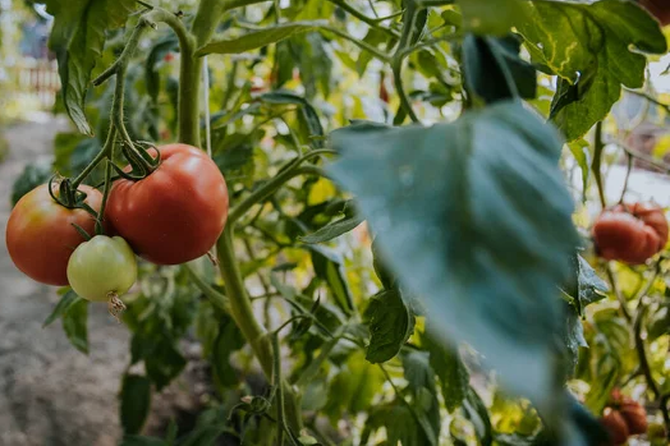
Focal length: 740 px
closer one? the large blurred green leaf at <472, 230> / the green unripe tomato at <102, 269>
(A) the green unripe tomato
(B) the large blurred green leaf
(B)
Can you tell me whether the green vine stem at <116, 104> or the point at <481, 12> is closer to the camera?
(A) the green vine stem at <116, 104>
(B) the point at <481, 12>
(B)
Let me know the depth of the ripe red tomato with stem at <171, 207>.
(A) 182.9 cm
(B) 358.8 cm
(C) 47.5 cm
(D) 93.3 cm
(C)
